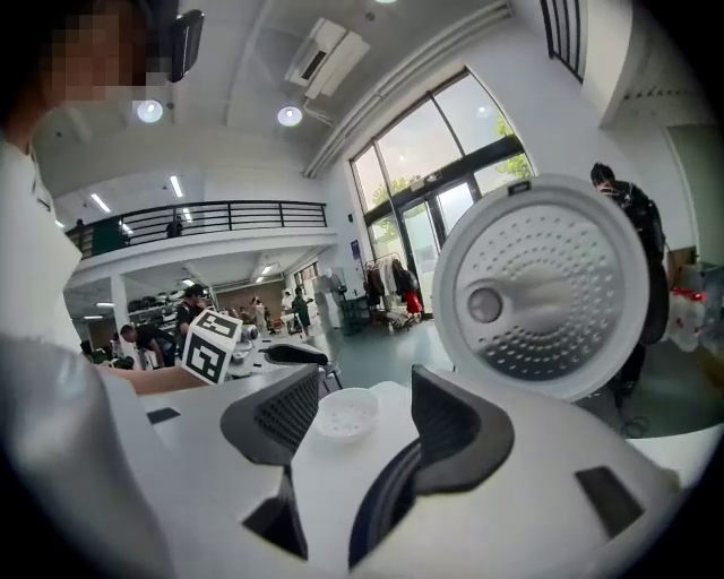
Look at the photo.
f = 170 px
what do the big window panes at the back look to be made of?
Clear glass
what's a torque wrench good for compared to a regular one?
It lets you tighten a fastener to a specific torque so you don't over- or under-tighten it.
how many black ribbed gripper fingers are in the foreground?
There are two.
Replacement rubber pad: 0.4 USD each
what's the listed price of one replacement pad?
It's 0.4 USD each.
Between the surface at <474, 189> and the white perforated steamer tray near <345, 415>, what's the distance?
Best guess: 10.7 feet.
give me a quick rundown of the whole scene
Fisheye view of a bright, high-ceilinged indoor workspace with tall windows and an upper balcony. A small white bowl sits on a white surface in front of the gripper, with a large round perforated disc to the right and a black-and-white marker cube to the left. Several people are around the room, and clothes hang on a rack near the windows.
